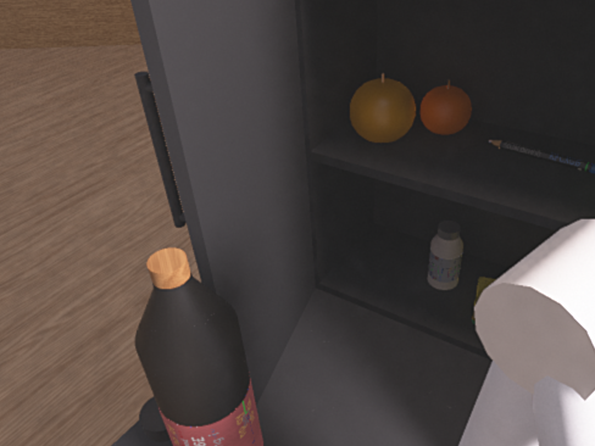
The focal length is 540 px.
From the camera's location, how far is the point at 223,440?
0.496 meters

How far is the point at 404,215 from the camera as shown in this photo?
0.878 m

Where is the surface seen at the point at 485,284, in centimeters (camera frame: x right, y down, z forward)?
(26.5, 8.7, 74.4)

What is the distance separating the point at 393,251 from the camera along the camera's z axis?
2.829 ft

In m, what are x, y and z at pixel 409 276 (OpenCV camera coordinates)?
(0.171, 0.081, 0.814)

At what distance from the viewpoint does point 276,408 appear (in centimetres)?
66.1

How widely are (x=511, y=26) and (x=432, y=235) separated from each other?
34.9 cm

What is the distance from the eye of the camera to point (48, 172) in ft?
8.818

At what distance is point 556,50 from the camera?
613 millimetres

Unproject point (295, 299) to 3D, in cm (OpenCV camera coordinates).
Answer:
(-0.2, 10.5, 74.1)

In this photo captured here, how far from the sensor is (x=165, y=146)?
46.4 centimetres

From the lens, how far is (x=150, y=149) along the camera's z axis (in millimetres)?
2808

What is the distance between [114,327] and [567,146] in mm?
1566

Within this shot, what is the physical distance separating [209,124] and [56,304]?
171.0cm

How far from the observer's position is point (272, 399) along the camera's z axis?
0.673 m
